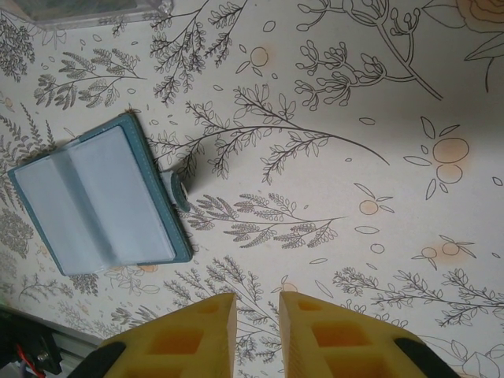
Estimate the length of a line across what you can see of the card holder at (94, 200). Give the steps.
Physical span ≈ 10.1 cm
Opposite edges: (70, 142), (132, 264)
Span in the image = √((132 - 70)² + (264 - 142)²) = 137 px
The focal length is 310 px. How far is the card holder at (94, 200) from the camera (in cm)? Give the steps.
Depth = focal length × physical span / span in the image = 310 × 10.1 / 137 = 22.9 cm
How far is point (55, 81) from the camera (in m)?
0.212
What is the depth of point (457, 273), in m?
0.143
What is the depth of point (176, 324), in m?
0.071
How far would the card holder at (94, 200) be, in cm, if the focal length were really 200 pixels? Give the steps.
Depth = focal length × physical span / span in the image = 200 × 10.1 / 137 = 14.7 cm
